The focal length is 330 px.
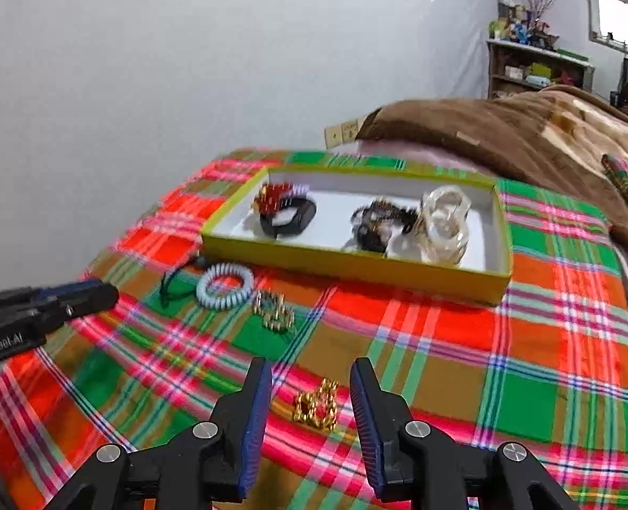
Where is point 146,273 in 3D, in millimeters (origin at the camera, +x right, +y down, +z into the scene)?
(-182, 17, 321)

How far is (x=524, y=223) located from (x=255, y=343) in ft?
0.991

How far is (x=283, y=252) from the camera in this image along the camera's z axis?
274 millimetres

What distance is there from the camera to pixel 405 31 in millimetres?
1234

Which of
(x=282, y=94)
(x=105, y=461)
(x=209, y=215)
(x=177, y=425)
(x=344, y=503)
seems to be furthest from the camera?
(x=282, y=94)

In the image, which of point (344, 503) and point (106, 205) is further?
point (106, 205)

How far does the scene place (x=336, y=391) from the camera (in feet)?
0.638

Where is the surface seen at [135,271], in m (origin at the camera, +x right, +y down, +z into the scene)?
(-0.199, 0.015, 0.325)

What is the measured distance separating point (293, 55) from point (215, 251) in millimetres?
991

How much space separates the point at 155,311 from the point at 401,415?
0.849ft

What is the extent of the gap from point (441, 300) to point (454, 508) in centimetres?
20.7

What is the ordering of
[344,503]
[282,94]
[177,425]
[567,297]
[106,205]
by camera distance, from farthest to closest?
[282,94] > [106,205] > [567,297] > [177,425] > [344,503]

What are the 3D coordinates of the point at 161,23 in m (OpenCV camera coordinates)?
(-0.426, -0.682, 0.687)

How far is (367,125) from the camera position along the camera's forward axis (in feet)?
1.946

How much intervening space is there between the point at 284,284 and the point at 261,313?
0.119 feet

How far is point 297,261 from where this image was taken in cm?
27.7

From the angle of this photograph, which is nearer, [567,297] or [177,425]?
[177,425]

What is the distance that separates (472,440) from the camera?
15.3 cm

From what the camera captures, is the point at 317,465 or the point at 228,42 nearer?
the point at 317,465

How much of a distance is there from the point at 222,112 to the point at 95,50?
1.541 feet

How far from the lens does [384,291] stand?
0.843 ft

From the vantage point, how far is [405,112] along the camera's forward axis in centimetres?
55.3

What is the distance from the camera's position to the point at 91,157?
740 millimetres
